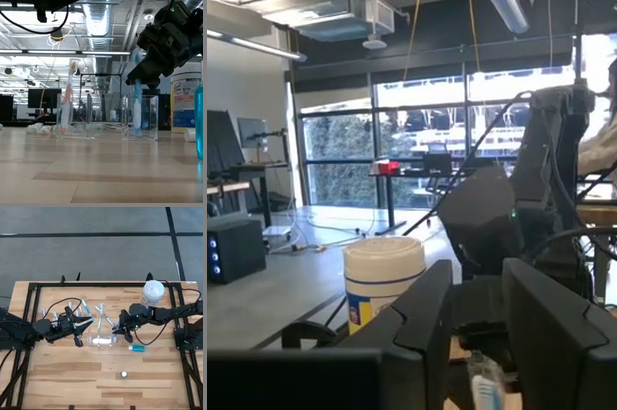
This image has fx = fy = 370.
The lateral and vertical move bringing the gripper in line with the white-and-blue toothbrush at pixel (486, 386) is 0.019 metres to the right and 0.167 metres down.
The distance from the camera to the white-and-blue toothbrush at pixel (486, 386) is 0.280 metres.
